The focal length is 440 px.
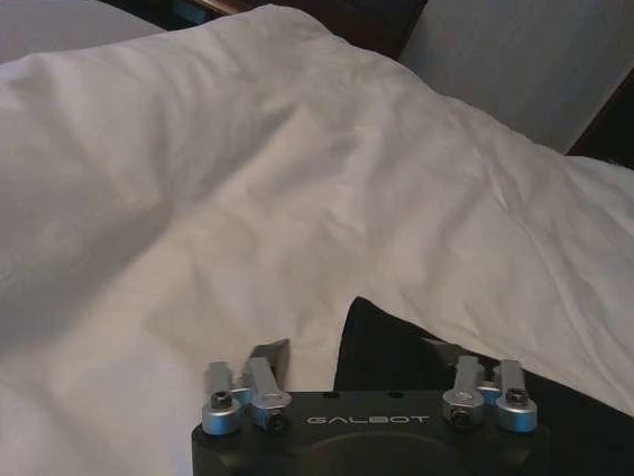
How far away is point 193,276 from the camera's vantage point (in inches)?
9.24

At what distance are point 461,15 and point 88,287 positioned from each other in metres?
3.30

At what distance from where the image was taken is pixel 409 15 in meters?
2.54

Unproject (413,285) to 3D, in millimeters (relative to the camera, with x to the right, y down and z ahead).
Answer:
(71, 35, 322)

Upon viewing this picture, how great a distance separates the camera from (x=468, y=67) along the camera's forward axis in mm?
3090

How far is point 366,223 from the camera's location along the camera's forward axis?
371mm

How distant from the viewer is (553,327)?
1.116 ft

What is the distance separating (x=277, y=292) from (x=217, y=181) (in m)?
0.12

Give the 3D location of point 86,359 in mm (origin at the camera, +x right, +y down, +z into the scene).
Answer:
(-88, 47, 170)

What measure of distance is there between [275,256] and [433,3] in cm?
316.2

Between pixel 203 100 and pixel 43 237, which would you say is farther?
pixel 203 100

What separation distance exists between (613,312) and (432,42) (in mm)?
3003

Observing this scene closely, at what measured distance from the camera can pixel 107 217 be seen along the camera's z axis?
228 millimetres

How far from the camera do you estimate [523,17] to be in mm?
2915

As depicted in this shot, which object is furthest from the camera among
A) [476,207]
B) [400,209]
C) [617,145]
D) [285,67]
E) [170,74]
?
[617,145]

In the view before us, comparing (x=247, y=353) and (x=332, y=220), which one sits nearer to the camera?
(x=247, y=353)

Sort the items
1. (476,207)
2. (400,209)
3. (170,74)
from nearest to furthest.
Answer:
1. (170,74)
2. (400,209)
3. (476,207)

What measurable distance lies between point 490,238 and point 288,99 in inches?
10.45

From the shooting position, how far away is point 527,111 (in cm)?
319.7

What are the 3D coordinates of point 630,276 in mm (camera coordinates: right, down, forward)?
(398, 49, 546)

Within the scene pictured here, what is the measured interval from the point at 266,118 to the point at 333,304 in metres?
0.23

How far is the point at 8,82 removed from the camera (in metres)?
0.24

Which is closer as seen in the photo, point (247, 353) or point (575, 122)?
point (247, 353)
